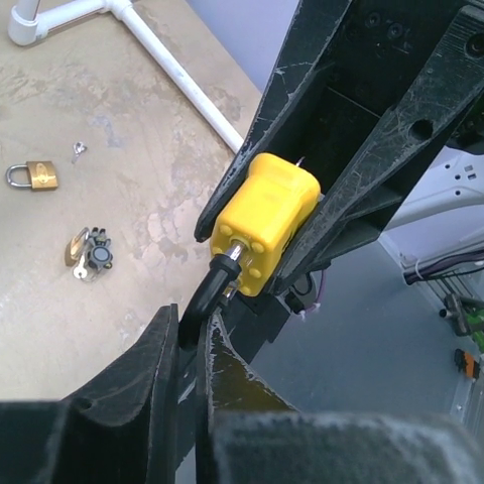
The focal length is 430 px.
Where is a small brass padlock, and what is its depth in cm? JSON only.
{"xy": [40, 168], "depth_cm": 53.8}
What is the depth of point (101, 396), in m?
0.076
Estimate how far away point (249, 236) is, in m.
0.145
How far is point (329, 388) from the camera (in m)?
0.675
